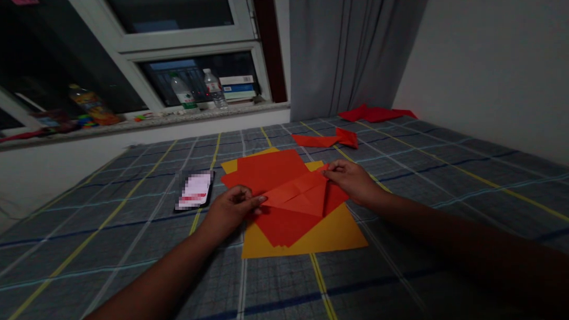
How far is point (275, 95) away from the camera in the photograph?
31.02 inches

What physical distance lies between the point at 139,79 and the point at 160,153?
0.473 metres

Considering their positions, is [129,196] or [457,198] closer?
[457,198]

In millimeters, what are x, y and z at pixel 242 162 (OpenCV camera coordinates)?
(-145, 10, 573)

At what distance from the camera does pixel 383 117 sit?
2.556 feet

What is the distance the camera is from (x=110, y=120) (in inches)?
29.51

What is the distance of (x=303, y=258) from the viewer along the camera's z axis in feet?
0.939

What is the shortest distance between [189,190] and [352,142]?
0.550m

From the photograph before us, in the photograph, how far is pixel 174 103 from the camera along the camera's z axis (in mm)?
868

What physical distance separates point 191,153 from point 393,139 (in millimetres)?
768

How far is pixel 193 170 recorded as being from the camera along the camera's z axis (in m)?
0.552

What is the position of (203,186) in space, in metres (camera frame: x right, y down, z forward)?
(-0.228, 0.098, 0.475)

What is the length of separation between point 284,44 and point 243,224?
84.3cm

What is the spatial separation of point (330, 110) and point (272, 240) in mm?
823

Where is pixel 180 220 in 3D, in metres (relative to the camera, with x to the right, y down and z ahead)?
(-0.229, 0.175, 0.380)

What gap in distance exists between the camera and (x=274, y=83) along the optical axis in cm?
74.9

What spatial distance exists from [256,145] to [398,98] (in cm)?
79.5

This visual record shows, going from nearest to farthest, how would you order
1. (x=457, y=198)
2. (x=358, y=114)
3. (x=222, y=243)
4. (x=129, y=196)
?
(x=222, y=243)
(x=457, y=198)
(x=129, y=196)
(x=358, y=114)

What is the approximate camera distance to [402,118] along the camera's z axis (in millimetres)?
752

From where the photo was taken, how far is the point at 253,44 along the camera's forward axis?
0.699 metres

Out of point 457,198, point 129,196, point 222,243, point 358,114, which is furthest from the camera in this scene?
point 358,114

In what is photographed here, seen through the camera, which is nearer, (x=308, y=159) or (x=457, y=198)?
(x=457, y=198)

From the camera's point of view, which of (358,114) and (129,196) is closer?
(129,196)
